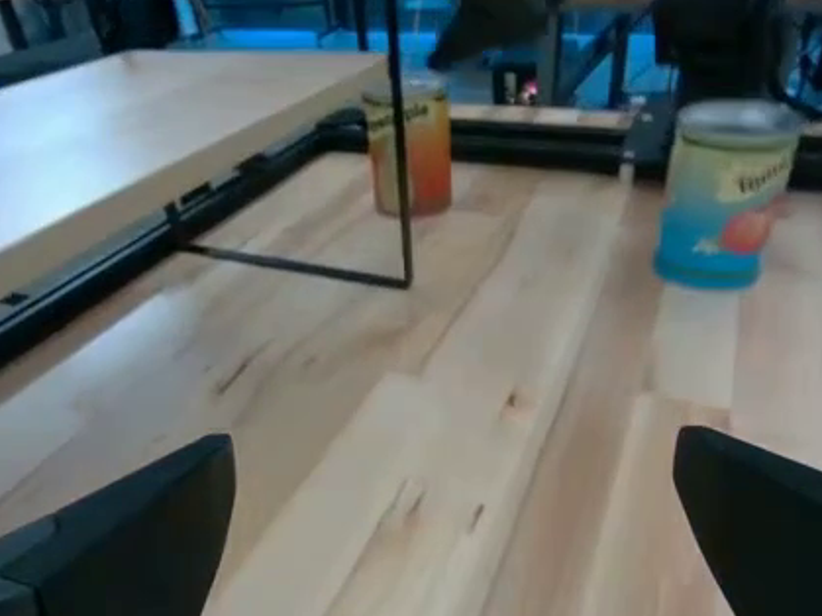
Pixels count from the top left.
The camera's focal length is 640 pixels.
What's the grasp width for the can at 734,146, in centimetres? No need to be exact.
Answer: 7 cm
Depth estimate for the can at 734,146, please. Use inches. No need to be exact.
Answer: 14 in
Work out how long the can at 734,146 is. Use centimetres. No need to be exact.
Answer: 11 cm
